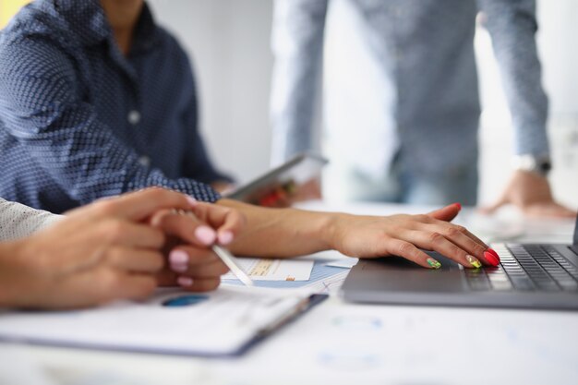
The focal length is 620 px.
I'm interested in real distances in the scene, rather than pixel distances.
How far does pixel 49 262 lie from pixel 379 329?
28cm

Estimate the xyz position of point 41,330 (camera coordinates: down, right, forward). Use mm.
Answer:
(108, -195, 485)

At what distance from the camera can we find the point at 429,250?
78cm

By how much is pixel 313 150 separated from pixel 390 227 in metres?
0.93

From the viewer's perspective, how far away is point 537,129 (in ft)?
4.88

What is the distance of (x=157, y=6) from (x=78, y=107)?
2.33 metres

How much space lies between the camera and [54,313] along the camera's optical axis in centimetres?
53

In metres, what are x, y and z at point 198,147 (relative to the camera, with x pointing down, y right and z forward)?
(-0.11, -0.22, 1.51)

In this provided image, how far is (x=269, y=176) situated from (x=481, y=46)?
2.58 meters

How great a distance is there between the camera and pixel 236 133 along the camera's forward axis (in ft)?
11.7

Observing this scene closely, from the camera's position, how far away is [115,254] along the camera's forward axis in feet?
1.75

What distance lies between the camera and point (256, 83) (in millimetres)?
3559

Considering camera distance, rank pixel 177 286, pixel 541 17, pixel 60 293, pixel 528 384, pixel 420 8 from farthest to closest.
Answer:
pixel 541 17 > pixel 420 8 > pixel 177 286 > pixel 60 293 > pixel 528 384

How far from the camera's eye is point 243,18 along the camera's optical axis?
11.5ft

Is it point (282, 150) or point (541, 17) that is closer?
point (282, 150)

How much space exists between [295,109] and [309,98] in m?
0.05

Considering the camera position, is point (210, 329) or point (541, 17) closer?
point (210, 329)

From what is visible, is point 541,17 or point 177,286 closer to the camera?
point 177,286

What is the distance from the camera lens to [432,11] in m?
1.63

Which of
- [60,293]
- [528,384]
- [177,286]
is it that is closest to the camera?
[528,384]

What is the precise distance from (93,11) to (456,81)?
1040 mm

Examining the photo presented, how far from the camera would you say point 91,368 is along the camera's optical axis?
43 centimetres

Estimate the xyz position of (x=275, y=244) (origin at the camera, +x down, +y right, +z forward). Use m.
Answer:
(0.08, -0.02, 0.91)
